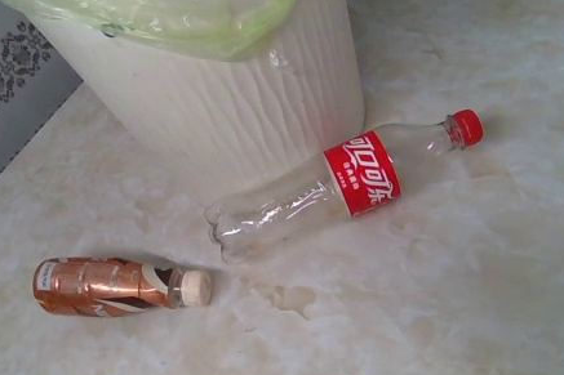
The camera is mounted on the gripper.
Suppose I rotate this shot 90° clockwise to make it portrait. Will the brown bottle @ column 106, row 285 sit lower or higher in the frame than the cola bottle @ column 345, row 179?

Higher

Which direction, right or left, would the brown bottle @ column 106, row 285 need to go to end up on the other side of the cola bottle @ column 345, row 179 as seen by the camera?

Right

